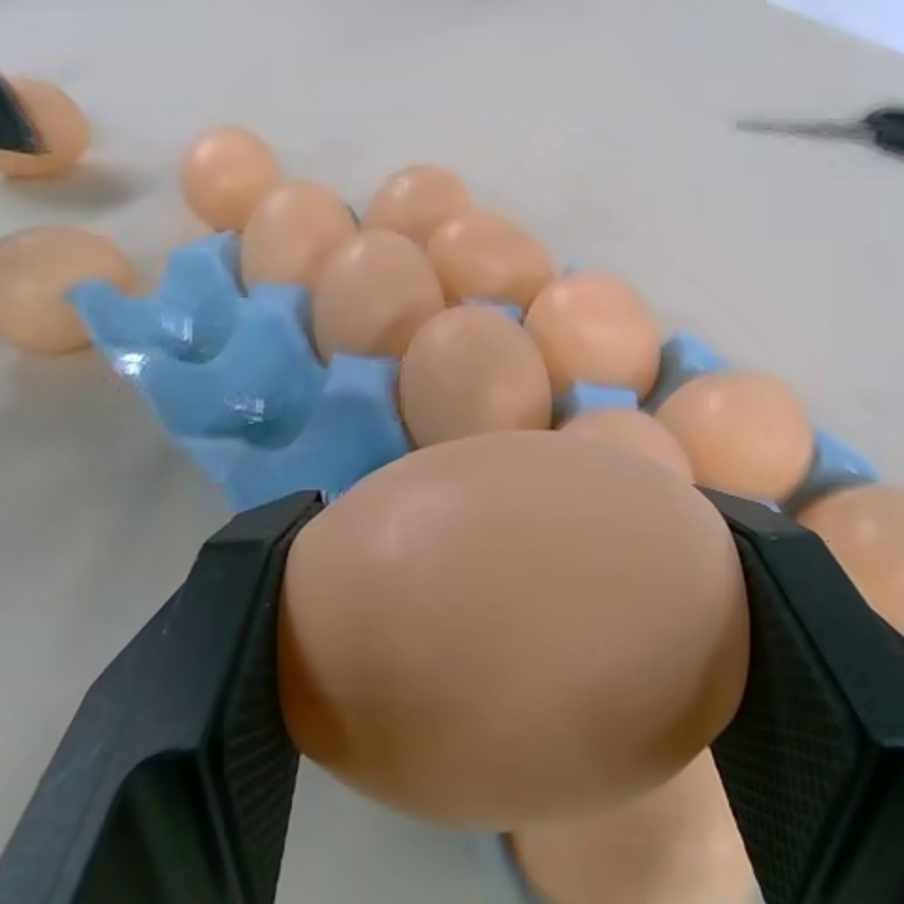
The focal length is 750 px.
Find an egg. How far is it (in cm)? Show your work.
Position in the image: (513, 622)
Edges: (279, 676), (743, 581)
Apparent span = √((743 − 279)² + (676 − 581)²) = 474 px
Actual span ≈ 4.7 cm
Depth = focal length × actual span ÷ apparent span = 750 × 4.7 ÷ 474 = 7.4 cm
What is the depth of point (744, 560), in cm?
7.7
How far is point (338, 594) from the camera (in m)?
0.072
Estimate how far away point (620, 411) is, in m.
0.198
